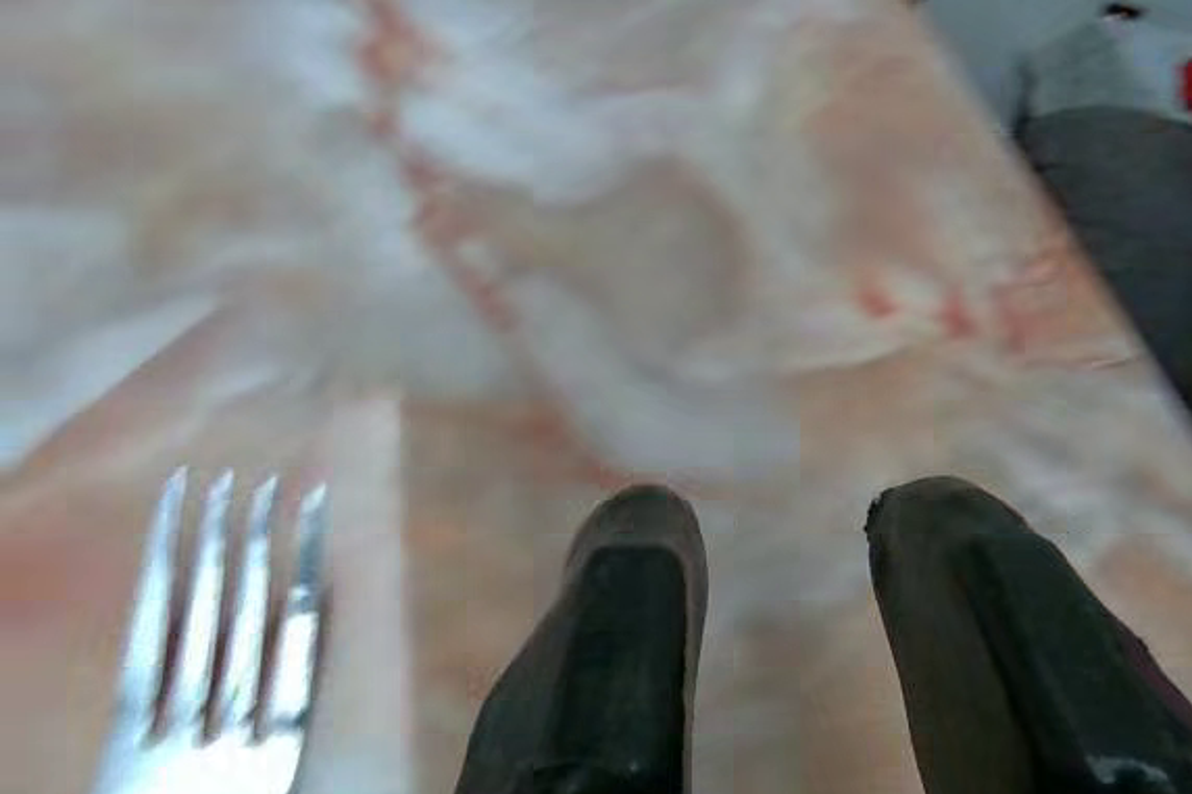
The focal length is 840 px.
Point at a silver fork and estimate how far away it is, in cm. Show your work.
Position in the image: (192, 792)
Opposite edges: (116, 721), (299, 763)
Apparent size = √((299 − 116)² + (763 − 721)²) = 188 px
Physical size ≈ 2.4 cm
Depth = focal length × physical size ÷ apparent size = 840 × 2.4 ÷ 188 = 10.7 cm
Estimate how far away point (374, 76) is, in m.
0.20
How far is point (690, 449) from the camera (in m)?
0.17
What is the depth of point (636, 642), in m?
0.07
